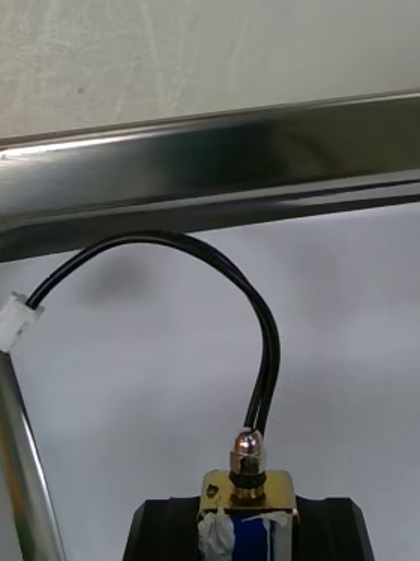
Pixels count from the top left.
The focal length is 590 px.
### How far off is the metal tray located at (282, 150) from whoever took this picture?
3.5 inches

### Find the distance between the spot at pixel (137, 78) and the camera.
4.5 inches

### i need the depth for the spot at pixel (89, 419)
5.3 inches

